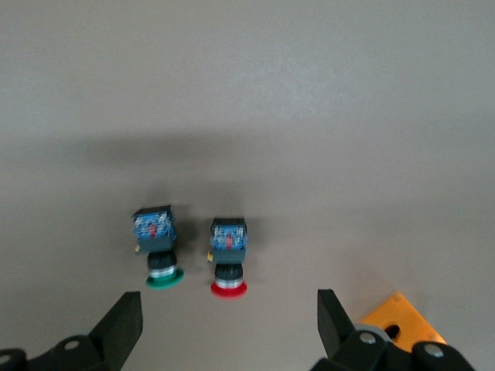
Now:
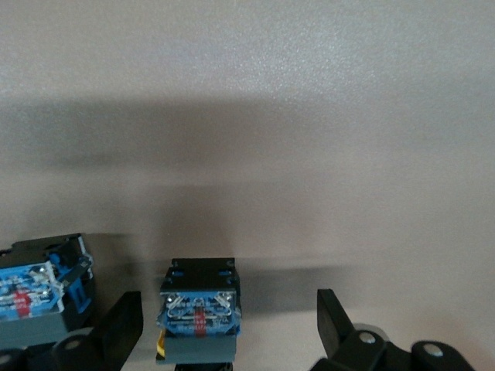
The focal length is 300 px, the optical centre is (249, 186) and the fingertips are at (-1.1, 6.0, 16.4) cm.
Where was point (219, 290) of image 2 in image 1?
[238, 226]
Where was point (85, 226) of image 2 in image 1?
[173, 201]
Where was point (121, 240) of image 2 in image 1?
[189, 208]
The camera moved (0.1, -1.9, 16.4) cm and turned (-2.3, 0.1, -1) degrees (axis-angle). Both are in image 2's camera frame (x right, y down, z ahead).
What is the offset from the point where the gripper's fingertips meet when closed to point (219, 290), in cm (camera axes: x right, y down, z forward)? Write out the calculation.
In image 1: (238, 226)
Lens distortion: small
Corrected for the turn = (238, 226) rotated by (2.3, -0.1, 1) degrees = (237, 214)
Disparity in y = 214 - 290 = -76 px
Pixels from centre = 214 - 186 = 28 px
Depth = (focal length * move down - pixels from centre * move ahead) / disparity = (300 * (-1.9) - 28 * 16.4) / (-76) = (-570 - 459.2) / (-76) = -1029.2 / (-76) = 13.5 cm
Right of the camera = (x - centre x) * depth / focal length = (219 - 249) * 13.5 / 300 = -1.4 cm
Down from the camera = (y - centre y) * depth / focal length = (290 - 186) * 13.5 / 300 = 4.7 cm
Offset = (right, down, depth) - fingertips = (-1.4, 4.7, 13.5) - (-1.1, 6.0, 16.4) = (-0.3, -1.3, -2.9) cm
Is that point where the fingertips would close? maybe
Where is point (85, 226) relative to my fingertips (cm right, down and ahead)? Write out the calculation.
In image 1: (173, 201)
Lens distortion: small
Corrected for the turn = (173, 201) rotated by (2.3, -0.1, 1) degrees = (172, 188)
Disparity in x = 172 - 85 = 87 px
Pixels from centre = 172 - 249 = -77 px
Depth = (focal length * move right - pixels from centre * move ahead) / disparity = (300 * 0.1 - (-77) * 16.4) / 87 = (30 - (-1262.8)) / 87 = 1292.8 / 87 = 14.9 cm
Right of the camera = (x - centre x) * depth / focal length = (85 - 249) * 14.9 / 300 = -8.1 cm
Down from the camera = (y - centre y) * depth / focal length = (226 - 186) * 14.9 / 300 = 2.0 cm
Offset = (right, down, depth) - fingertips = (-8.1, 2.0, 14.9) - (-1.1, 6.0, 16.4) = (-7.0, -4.0, -1.5) cm
Is that point where the fingertips would close? no
